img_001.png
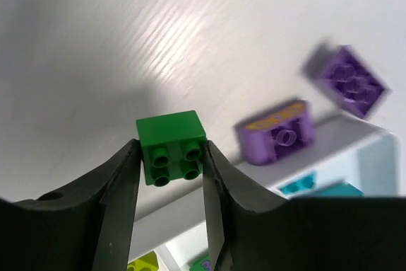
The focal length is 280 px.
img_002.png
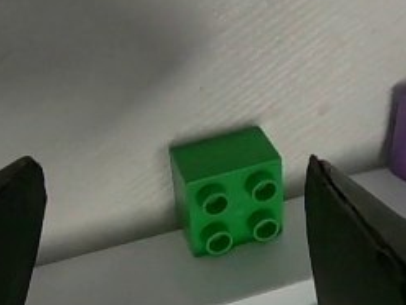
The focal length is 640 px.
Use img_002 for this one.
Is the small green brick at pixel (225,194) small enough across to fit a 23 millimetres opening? No
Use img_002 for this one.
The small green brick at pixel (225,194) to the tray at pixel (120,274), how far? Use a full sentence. Going straight from the small green brick at pixel (225,194) to the tray at pixel (120,274) covers 45 millimetres.
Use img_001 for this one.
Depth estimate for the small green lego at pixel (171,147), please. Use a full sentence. From where the picture was taken, the small green lego at pixel (171,147) is about 137 millimetres away.
